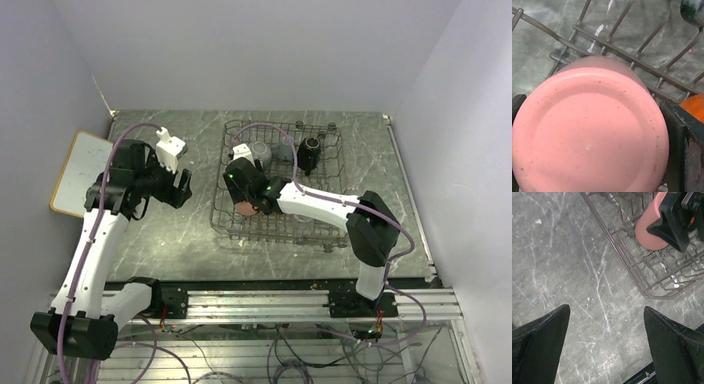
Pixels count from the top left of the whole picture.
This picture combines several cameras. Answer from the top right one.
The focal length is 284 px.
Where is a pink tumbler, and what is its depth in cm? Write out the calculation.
Pixel: (588, 158)
Edge pixels: (523, 191), (655, 103)
Apparent size = √((655 − 523)² + (191 − 103)²) = 159 px
Physical size ≈ 6.0 cm
Depth = focal length × physical size / apparent size = 284 × 6.0 / 159 = 10.7 cm
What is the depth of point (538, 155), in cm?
10.4
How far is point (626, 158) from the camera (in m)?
0.105
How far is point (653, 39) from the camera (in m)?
0.256
